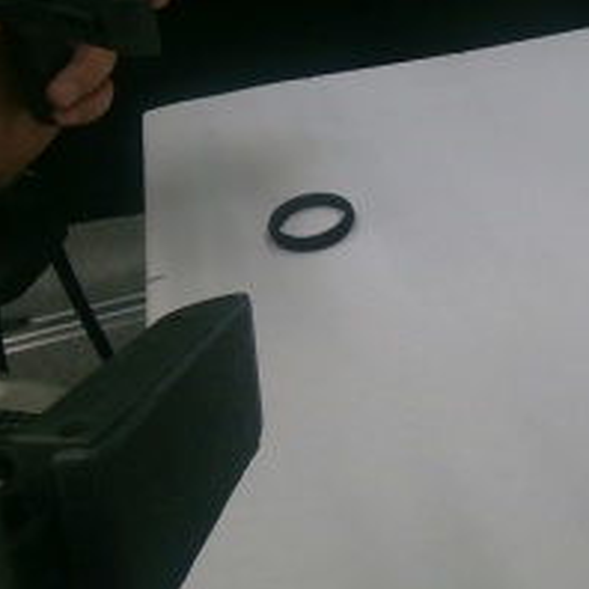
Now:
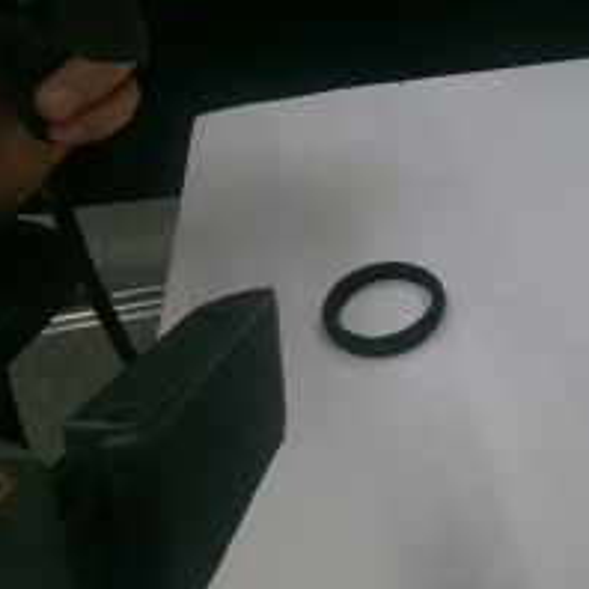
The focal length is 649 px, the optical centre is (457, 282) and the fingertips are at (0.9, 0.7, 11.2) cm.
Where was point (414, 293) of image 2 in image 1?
[333, 212]
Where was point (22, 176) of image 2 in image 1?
[25, 151]
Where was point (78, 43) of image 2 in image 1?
[117, 44]
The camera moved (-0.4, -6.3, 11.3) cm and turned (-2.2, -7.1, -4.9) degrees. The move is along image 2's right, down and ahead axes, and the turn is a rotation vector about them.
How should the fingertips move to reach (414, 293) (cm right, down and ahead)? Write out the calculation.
Match in image 1: (333, 212)
Lens distortion: small
Corrected for the turn = (333, 212) rotated by (2.2, 7.1, 4.9) degrees = (422, 181)
Parallax in y = 181 - 293 = -112 px
Pixels from centre = 181 - 282 = -101 px
Depth = (focal length × move down - pixels from centre × move ahead) / parallax = (649 × (-6.3) - (-101) × 11.3) / (-112) = (-4088.7 - (-1141.3)) / (-112) = -2947.4 / (-112) = 26.3 cm
Right of the camera = (x - centre x) × depth / focal length = (414 - 457) × 26.3 / 649 = -1.7 cm
Down from the camera = (y - centre y) × depth / focal length = (293 - 282) × 26.3 / 649 = 0.4 cm
Offset = (right, down, depth) - fingertips = (-1.7, 0.4, 26.3) - (0.9, 0.7, 11.2) = (-2.6, -0.3, 15.1) cm
Would closing now pinch that exact spot? no
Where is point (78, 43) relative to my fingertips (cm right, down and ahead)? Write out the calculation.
Match in image 1: (117, 44)
Lens distortion: small
Corrected for the turn = (117, 44) rotated by (2.2, 7.1, 4.9) degrees = (231, 5)
Parallax in x = 231 - 78 = 153 px
Pixels from centre = 231 - 457 = -226 px
Depth = (focal length × move right - pixels from centre × move ahead) / parallax = (649 × (-0.4) - (-226) × 11.3) / 153 = (-259.6 - (-2553.8)) / 153 = 2294.2 / 153 = 15.0 cm
Right of the camera = (x - centre x) × depth / focal length = (78 - 457) × 15.0 / 649 = -8.8 cm
Down from the camera = (y - centre y) × depth / focal length = (43 - 282) × 15.0 / 649 = -5.5 cm
Offset = (right, down, depth) - fingertips = (-8.8, -5.5, 15.0) - (0.9, 0.7, 11.2) = (-9.7, -6.2, 3.8) cm
Would closing now pinch that exact spot? no
